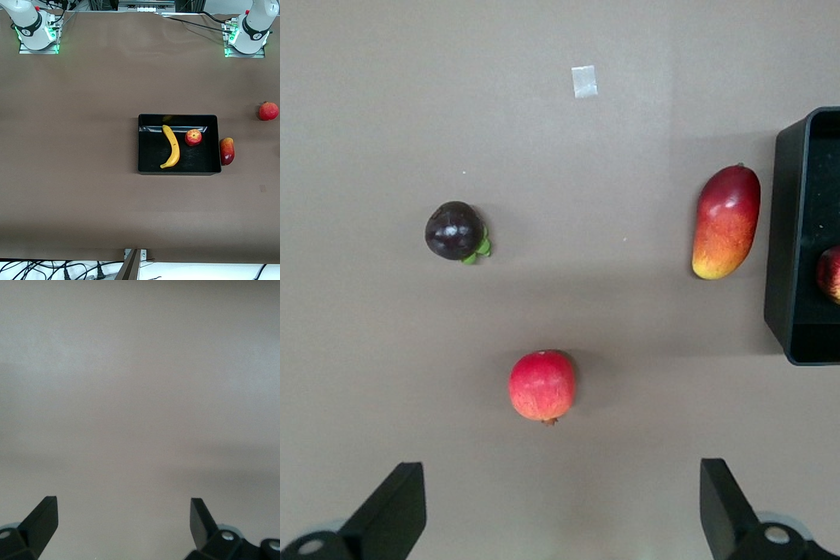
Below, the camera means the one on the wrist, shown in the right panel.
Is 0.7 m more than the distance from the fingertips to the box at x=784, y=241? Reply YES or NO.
YES.
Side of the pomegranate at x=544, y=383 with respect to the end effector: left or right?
Left.
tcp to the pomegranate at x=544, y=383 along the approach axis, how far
33.9 cm.
